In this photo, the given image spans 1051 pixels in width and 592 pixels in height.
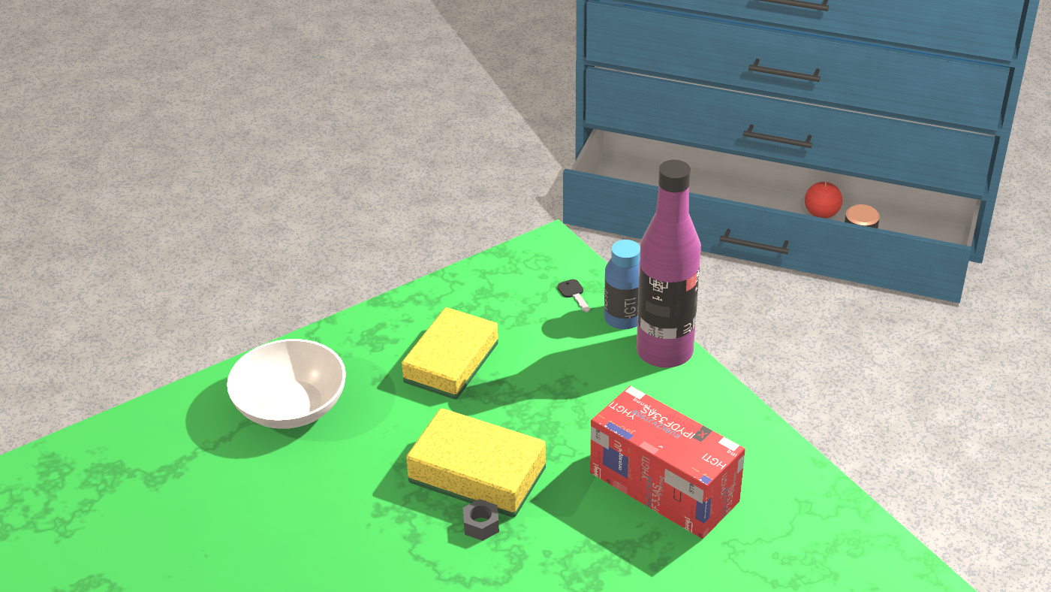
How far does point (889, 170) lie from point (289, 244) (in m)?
1.231

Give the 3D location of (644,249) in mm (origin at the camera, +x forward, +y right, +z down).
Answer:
(1572, 117, -45)

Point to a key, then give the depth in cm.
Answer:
(573, 291), 173.9 cm

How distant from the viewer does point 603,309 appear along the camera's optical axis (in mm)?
1720

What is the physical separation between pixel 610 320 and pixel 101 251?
1.893m

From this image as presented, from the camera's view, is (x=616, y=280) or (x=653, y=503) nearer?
(x=653, y=503)

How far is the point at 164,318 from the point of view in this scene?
315.1cm

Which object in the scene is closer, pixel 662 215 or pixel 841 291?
pixel 662 215

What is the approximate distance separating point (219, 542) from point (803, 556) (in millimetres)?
538

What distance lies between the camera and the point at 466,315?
1.671m

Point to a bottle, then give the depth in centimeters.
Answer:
[622, 285], 165.6 centimeters

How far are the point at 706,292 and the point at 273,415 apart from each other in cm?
170.4

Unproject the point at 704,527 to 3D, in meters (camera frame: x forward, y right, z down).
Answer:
(1.462, 0.164, 0.212)

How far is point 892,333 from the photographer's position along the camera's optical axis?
10.108 feet

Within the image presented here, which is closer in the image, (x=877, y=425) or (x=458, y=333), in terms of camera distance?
(x=458, y=333)

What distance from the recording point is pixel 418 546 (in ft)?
4.825

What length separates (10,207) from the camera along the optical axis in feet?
11.269

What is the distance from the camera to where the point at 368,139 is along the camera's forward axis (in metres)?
3.609

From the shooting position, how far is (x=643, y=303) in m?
1.611
